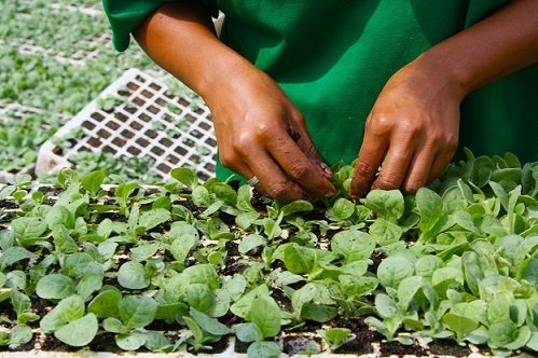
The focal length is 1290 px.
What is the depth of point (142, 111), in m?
2.220
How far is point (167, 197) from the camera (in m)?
1.270
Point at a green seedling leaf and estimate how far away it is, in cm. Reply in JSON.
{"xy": [79, 331], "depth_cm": 106.9}
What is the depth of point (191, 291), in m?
1.104
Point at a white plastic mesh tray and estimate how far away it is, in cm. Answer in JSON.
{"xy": [139, 127], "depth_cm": 218.8}
